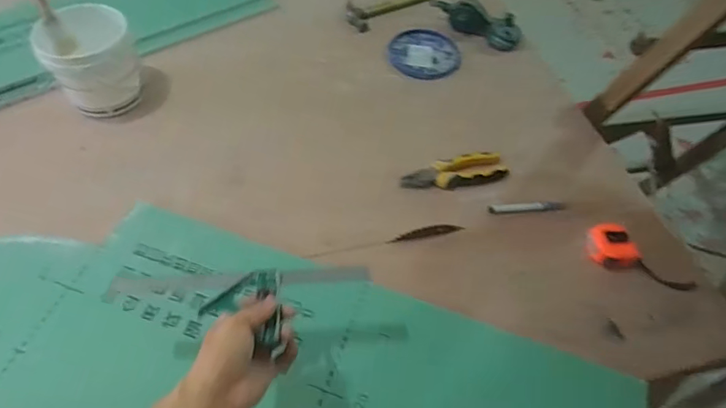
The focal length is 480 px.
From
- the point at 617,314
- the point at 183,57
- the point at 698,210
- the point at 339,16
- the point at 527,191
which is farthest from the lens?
the point at 698,210

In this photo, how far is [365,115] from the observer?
0.869 metres

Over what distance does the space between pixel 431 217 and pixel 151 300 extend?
44.9 cm

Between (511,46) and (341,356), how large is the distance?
2.504 feet

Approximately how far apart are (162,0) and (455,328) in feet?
2.988

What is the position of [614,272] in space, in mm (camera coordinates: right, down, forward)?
(381, 104, 735)

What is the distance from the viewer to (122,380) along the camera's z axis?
626 mm

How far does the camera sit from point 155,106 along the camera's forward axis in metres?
0.900

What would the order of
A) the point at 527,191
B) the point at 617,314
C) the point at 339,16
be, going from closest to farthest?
the point at 617,314 < the point at 527,191 < the point at 339,16

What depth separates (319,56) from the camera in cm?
97.8

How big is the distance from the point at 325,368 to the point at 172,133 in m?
0.526

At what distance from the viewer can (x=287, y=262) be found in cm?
73.3

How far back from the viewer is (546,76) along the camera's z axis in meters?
1.029

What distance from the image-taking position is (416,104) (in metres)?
0.872

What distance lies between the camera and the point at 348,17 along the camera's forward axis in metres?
1.082

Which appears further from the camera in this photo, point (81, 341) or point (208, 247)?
point (208, 247)

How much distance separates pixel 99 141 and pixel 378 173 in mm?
514

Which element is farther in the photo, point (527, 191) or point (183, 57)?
point (183, 57)

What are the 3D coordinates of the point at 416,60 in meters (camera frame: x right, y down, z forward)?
(0.112, -0.303, 1.015)

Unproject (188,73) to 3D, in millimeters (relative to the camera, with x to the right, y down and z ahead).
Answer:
(-348, -260, 940)

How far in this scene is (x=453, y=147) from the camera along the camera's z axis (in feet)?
2.769

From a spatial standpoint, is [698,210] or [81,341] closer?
[81,341]

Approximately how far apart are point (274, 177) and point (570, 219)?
501 millimetres
